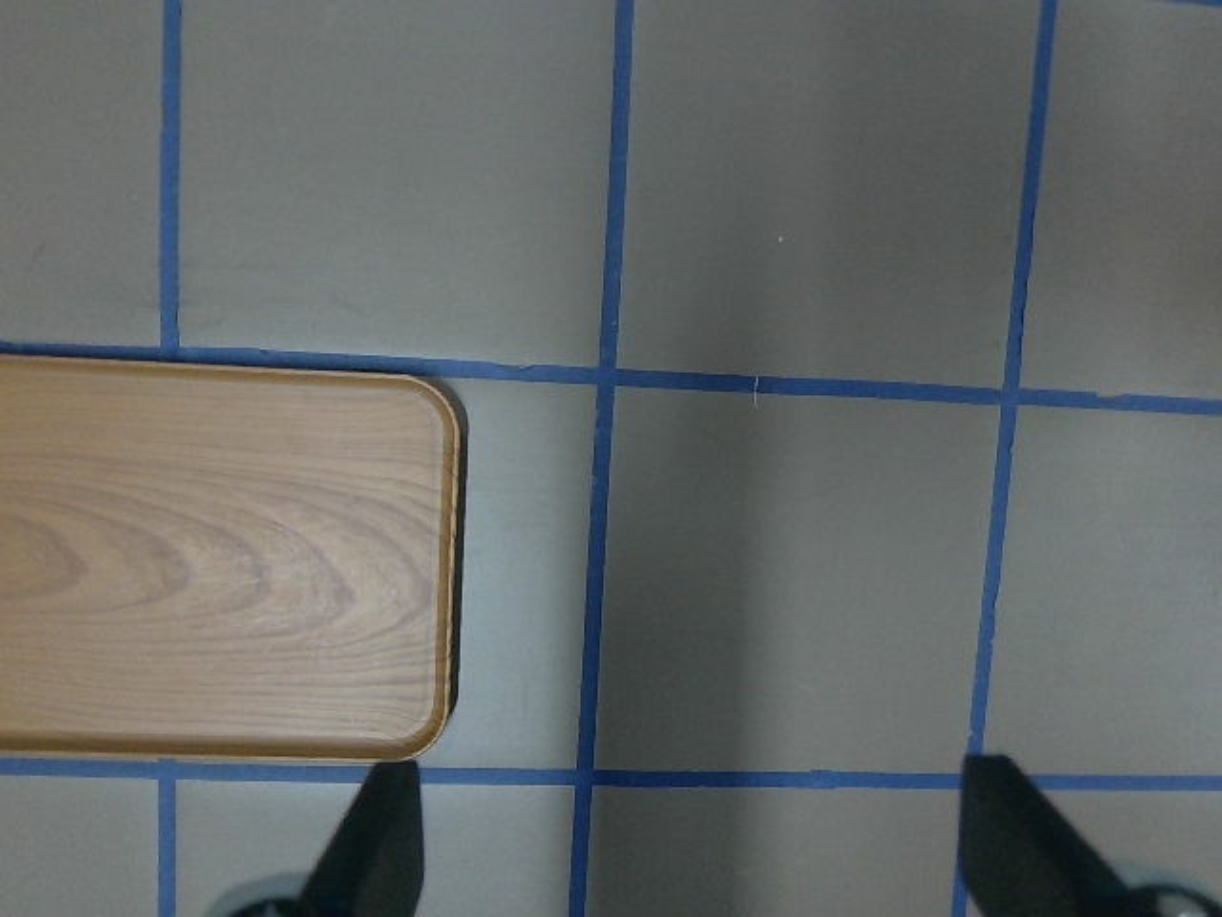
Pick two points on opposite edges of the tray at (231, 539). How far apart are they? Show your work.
Physical span ~ 22.5 cm
Opposite edges: (222, 755), (231, 367)
Span in pixels = sqrt((231 - 222)**2 + (755 - 367)**2) = 388 px
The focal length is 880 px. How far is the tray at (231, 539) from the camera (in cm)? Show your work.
Distance from the camera = focal length * physical span / span in pixels = 880 * 22.5 / 388 = 51.0 cm
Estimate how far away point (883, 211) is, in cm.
51.3
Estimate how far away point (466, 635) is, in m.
0.518
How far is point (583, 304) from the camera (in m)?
0.505
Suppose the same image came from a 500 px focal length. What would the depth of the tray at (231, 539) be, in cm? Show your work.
Distance from the camera = focal length * physical span / span in pixels = 500 * 22.5 / 388 = 29.0 cm
